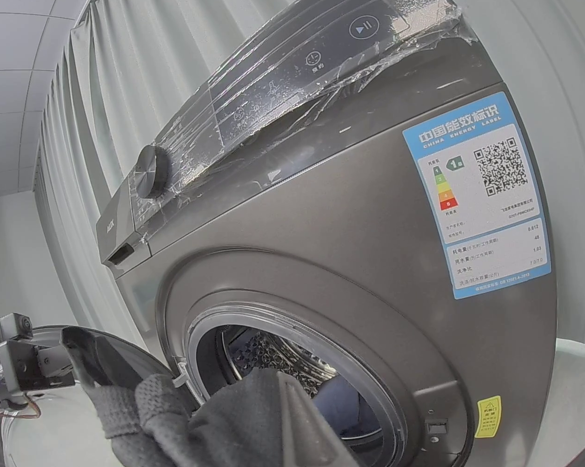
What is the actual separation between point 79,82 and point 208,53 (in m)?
1.244

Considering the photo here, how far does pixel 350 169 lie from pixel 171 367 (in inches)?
17.51

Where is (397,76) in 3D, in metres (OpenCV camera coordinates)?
(0.063, -0.092, 0.123)

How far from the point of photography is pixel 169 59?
2.630 ft

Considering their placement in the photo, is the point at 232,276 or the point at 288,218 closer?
the point at 288,218

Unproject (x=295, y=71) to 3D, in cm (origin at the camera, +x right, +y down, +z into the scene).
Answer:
(0.4, -10.8, 14.5)

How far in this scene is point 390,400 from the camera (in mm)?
183

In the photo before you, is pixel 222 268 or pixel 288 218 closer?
pixel 288 218

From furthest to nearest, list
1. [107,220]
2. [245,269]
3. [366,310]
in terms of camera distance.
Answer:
[107,220] > [245,269] > [366,310]

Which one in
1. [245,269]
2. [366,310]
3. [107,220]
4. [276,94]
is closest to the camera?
[276,94]

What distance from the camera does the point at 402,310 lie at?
0.161 meters

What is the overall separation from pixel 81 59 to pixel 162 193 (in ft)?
6.420

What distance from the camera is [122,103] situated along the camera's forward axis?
39.85 inches

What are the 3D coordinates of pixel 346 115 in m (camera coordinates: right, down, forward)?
(0.034, -0.074, 0.143)

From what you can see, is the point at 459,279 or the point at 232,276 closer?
the point at 459,279

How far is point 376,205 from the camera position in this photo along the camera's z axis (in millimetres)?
151

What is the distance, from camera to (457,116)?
0.116 metres

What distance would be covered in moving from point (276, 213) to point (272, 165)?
3.6 cm

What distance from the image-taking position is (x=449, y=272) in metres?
0.139

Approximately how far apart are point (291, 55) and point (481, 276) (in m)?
0.189

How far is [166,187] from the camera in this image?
0.229m

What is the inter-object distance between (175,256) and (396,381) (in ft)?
0.867

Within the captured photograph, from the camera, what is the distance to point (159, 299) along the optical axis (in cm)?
32.0
